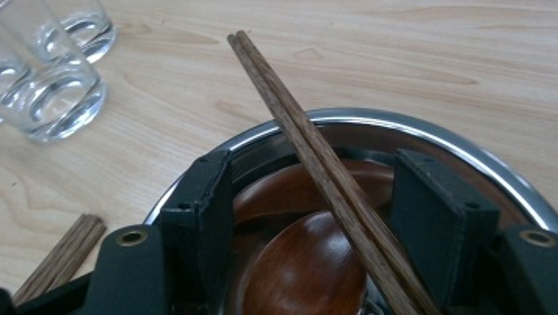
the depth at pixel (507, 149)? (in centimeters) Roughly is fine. 16 centimeters
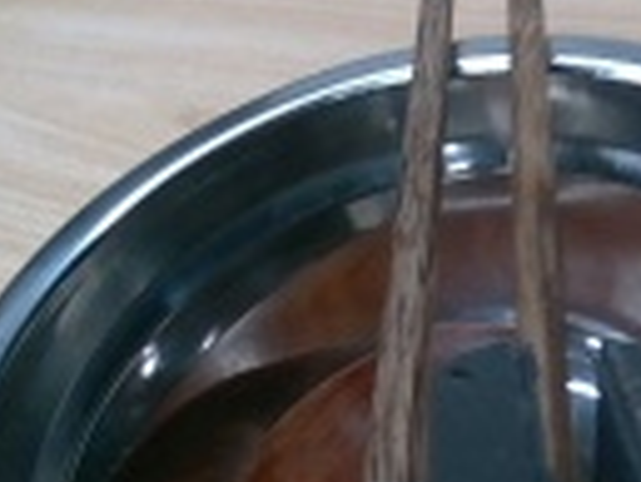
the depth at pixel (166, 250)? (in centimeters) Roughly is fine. 17 centimeters
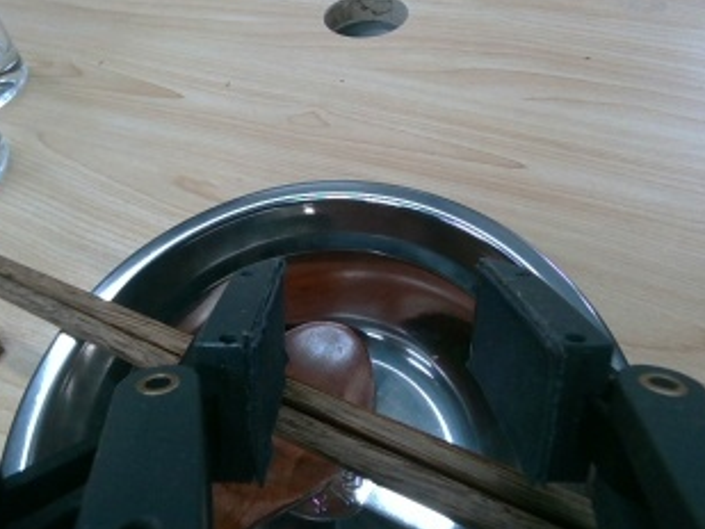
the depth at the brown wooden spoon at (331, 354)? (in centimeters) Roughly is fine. 13 centimeters
